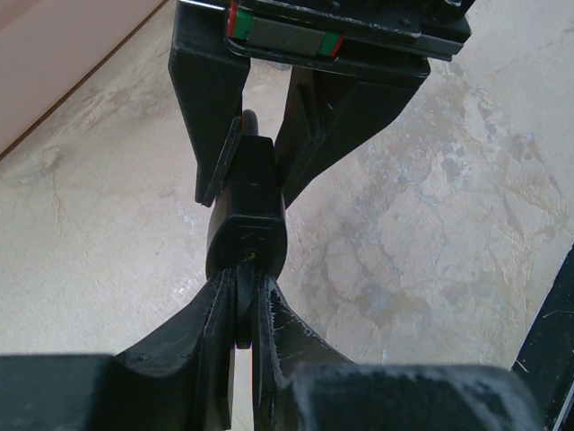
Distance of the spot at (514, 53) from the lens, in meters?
Somewhere near 0.370 meters.
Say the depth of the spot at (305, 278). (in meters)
Maybe 0.262 meters.
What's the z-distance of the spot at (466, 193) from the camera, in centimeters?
It's 29.6 centimeters away.
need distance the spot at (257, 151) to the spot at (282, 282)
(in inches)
I'd say 5.1 inches.
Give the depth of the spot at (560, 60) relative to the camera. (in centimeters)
36.6 centimeters from the camera.
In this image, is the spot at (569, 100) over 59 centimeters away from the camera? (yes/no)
no
